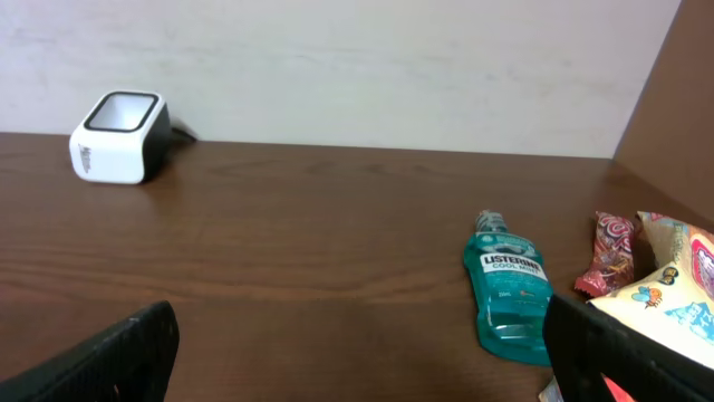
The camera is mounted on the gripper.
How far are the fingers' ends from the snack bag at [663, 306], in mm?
It measures 293 millimetres.
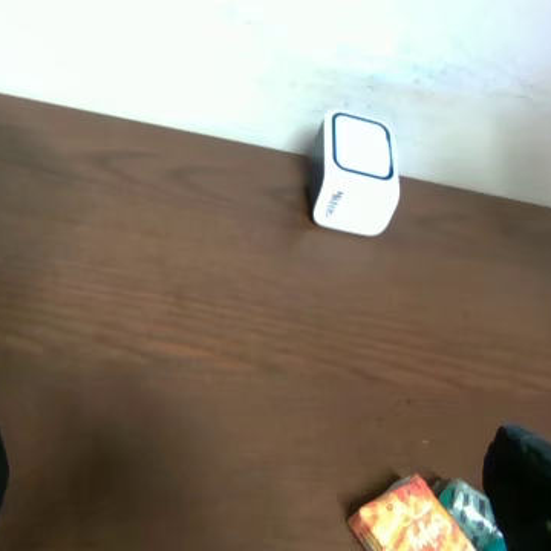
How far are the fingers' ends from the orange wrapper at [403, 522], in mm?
It measures 261 millimetres.
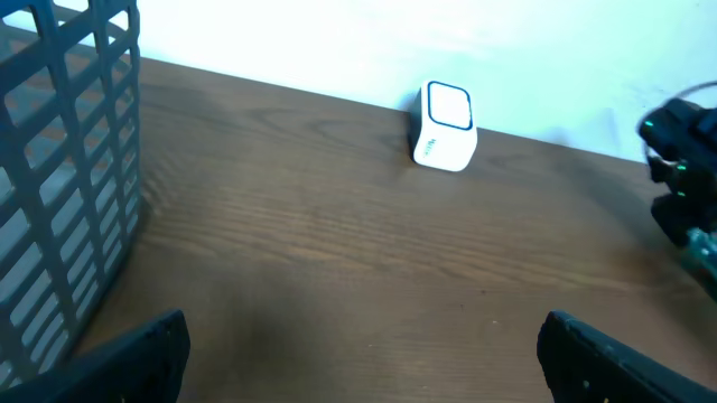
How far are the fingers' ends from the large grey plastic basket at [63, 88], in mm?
It measures 163 millimetres.
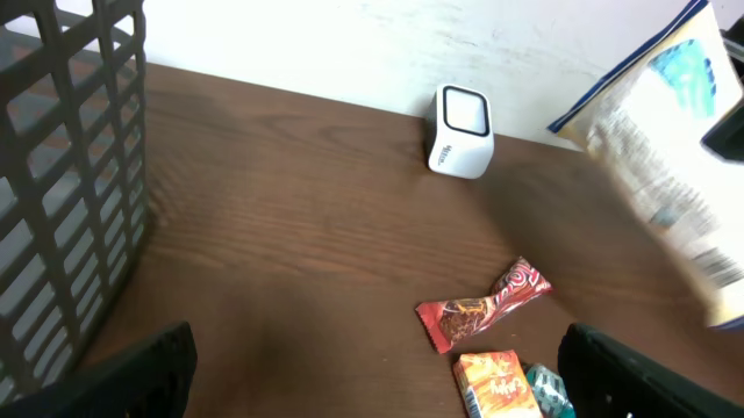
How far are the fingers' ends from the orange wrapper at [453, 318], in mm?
It measures 278 millimetres.
